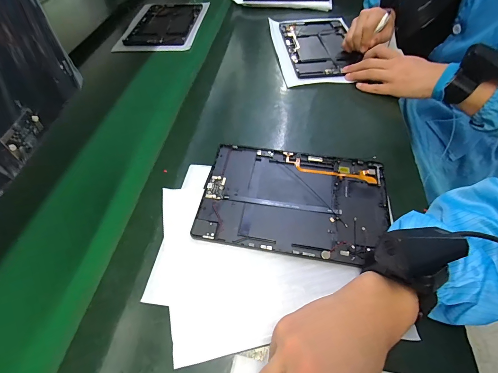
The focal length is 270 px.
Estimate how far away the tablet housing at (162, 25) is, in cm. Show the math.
Edge pixels: (122, 42), (201, 4)
True size ≈ 23.9 cm
Size in pixels = √((201 − 122)² + (42 − 4)²) = 88 px
Depth = focal length × true size ÷ size in pixels = 270 × 23.9 ÷ 88 = 73.3 cm
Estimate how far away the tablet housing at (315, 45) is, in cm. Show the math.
Edge pixels: (288, 53), (361, 53)
True size ≈ 16.7 cm
Size in pixels = 361 − 288 = 73 px
Depth = focal length × true size ÷ size in pixels = 270 × 16.7 ÷ 73 = 61.8 cm
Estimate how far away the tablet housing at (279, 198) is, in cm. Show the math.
Edge pixels: (204, 186), (392, 218)
True size ≈ 24.8 cm
Size in pixels = √((392 − 204)² + (218 − 186)²) = 191 px
Depth = focal length × true size ÷ size in pixels = 270 × 24.8 ÷ 191 = 35.1 cm
